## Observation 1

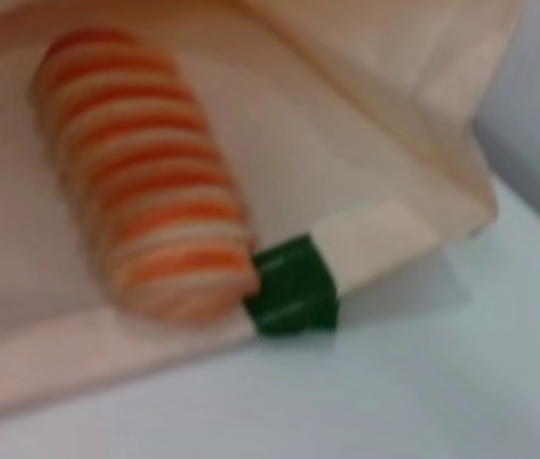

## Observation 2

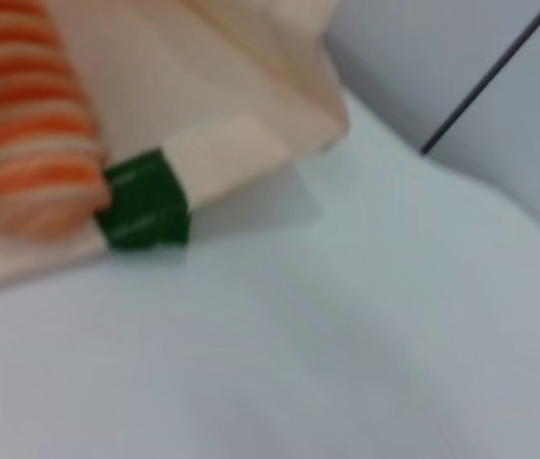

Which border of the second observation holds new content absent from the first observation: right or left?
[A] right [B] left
[A]
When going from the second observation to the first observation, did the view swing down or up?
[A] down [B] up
[B]
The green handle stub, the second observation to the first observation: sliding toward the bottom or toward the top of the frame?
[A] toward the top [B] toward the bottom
[B]
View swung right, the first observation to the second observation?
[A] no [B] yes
[B]
